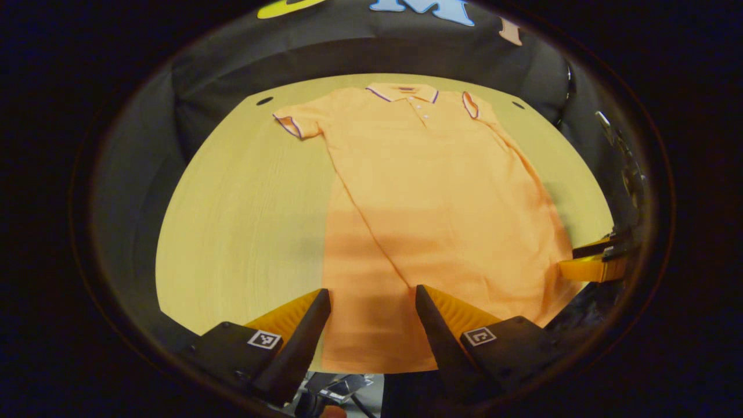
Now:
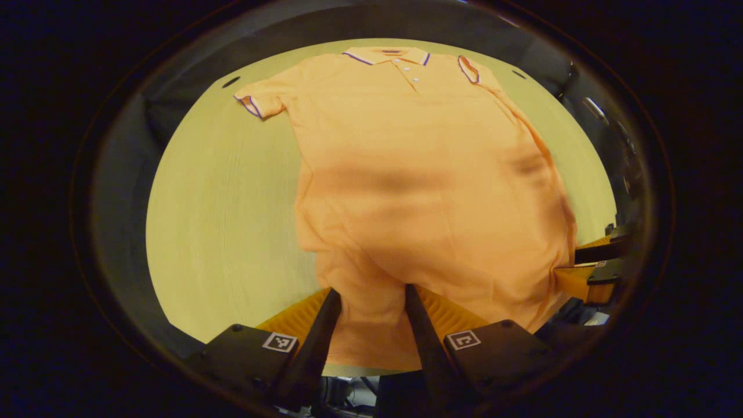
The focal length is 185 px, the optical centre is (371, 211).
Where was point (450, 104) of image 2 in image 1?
[452, 138]
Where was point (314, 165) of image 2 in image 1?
[346, 179]
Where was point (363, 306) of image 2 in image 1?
[379, 289]
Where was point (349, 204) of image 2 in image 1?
[373, 208]
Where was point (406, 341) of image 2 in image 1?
[415, 326]
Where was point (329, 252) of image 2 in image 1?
[354, 244]
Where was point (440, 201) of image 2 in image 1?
[443, 210]
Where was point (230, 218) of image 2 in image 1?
[266, 214]
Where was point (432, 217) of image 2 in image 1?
[436, 221]
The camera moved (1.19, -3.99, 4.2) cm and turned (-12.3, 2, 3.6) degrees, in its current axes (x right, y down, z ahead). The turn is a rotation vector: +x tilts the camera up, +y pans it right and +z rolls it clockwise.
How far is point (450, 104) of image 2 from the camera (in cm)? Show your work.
Same point in image 1: (452, 138)
Lens distortion: too large to triangulate
Estimated depth: about 19.1 cm
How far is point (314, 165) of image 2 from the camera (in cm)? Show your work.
Same point in image 1: (346, 179)
Lens distortion: too large to triangulate
Estimated depth: about 16.7 cm
